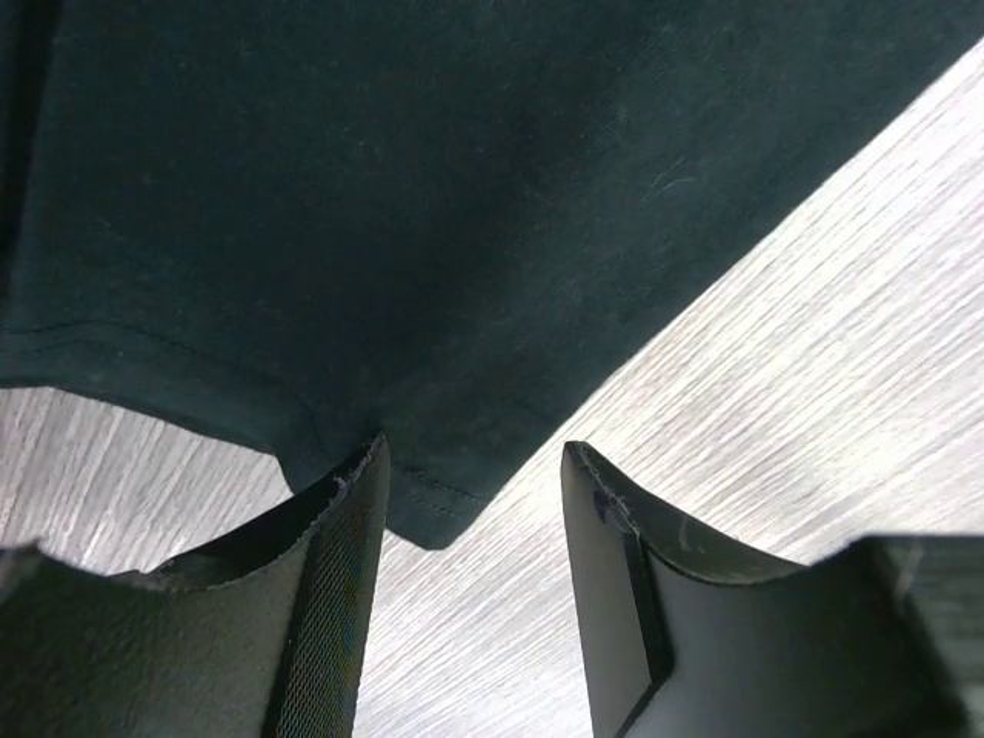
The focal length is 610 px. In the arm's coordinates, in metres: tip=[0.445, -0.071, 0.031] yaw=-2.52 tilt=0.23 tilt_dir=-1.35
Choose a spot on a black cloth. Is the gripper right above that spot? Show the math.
Black cloth: at (309, 226)
Going straight down, the gripper lands at: (475, 406)
Gap right in the picture ≈ -0.034 m
Gap up in the picture ≈ 0.054 m
Picture right, in the arm's axes = (cos(yaw), sin(yaw)) = (cos(-2.52), sin(-2.52)) = (-0.813, -0.582)
Picture up, in the arm's axes = (-sin(yaw), cos(yaw)) = (0.582, -0.813)
Move = gap right * picture right + gap up * picture up = -0.034 * (-0.813, -0.582) + 0.054 * (0.582, -0.813) = (0.059, -0.024) m
Goal = tip + move = (0.445, -0.071) + (0.059, -0.024) = (0.504, -0.095) m
Distance to move = sqrt(0.059^2 + (-0.024)^2) = 0.064 m
Lined up (within 0.02 m)? 0.064 >= 0.02, so no
